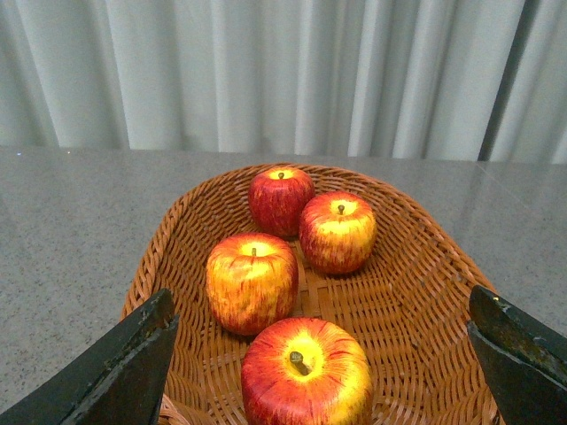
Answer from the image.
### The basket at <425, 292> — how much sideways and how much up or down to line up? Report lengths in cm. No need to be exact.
right by 10 / down by 12

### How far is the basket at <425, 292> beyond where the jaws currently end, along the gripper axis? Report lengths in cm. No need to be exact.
14

